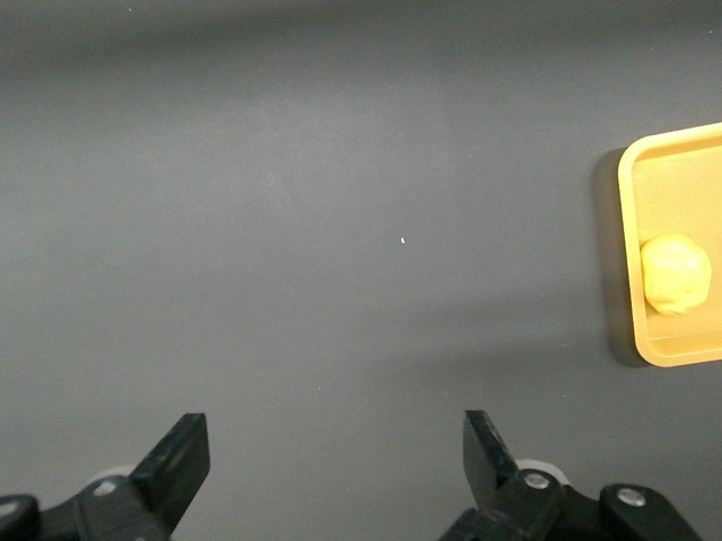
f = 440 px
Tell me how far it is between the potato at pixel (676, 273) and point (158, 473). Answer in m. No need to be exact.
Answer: Somewhere around 0.52 m.
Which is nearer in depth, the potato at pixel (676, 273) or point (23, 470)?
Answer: It looks like the potato at pixel (676, 273) is nearer.
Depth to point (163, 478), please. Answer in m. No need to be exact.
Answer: The camera is 0.12 m from point (163, 478).
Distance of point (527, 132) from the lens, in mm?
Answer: Maybe 499 mm.
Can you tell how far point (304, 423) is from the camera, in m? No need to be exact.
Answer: It's 0.56 m away.
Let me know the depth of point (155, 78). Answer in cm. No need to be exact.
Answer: Roughly 51 cm from the viewpoint.
